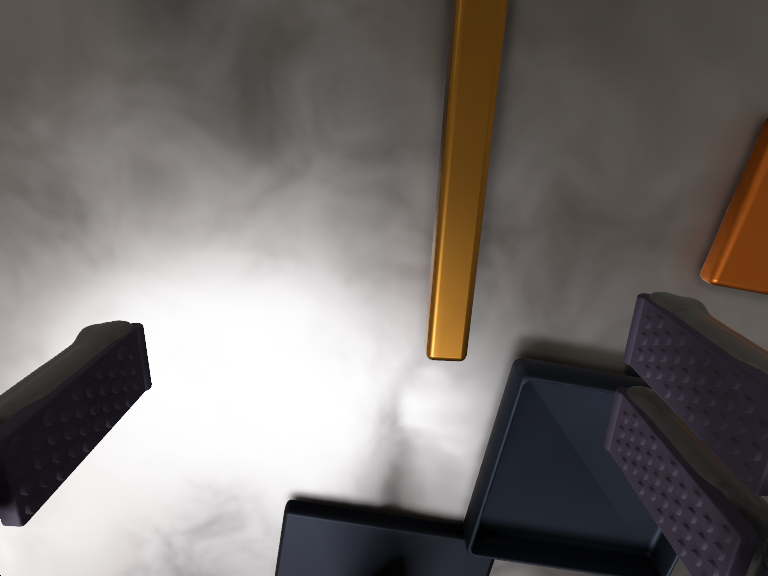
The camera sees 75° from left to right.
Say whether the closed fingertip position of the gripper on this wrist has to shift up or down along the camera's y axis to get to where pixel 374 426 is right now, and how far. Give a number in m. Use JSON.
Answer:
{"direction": "down", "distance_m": 0.064}

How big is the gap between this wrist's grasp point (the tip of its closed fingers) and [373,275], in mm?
143

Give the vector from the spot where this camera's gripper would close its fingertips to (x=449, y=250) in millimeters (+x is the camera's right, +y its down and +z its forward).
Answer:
(32, -38, 115)

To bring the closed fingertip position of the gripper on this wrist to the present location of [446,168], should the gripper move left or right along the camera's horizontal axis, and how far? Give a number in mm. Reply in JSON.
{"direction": "right", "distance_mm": 29}

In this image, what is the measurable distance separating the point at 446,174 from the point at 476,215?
24 millimetres

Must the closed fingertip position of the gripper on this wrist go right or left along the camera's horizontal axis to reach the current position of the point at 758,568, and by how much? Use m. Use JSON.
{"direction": "right", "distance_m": 0.066}

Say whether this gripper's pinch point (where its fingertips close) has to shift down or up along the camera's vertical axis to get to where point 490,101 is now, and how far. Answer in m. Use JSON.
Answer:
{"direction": "up", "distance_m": 0.101}

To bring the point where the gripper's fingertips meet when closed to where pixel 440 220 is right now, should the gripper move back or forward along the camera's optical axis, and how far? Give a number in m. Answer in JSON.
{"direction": "forward", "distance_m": 0.111}

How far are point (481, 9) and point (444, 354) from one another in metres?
0.160

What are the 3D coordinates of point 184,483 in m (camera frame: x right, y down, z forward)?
(-0.127, 0.124, 0.320)

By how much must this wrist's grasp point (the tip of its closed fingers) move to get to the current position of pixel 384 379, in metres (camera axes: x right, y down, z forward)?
(0.000, 0.034, 0.163)

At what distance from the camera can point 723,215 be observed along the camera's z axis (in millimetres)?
257

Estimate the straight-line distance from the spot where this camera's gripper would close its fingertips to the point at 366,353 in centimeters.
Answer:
15.9

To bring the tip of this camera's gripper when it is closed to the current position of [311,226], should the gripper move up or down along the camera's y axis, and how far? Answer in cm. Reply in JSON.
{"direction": "up", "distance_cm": 5.1}

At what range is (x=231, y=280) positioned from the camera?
272mm

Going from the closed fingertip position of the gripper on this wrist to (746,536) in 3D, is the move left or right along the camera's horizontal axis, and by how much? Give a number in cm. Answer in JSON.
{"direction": "right", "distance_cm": 6.2}

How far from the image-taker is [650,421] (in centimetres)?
11.6

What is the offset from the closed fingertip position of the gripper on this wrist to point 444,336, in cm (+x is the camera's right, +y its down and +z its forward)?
(3.1, 0.6, 13.1)

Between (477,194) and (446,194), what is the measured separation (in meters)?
0.014

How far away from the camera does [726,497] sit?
9.4cm
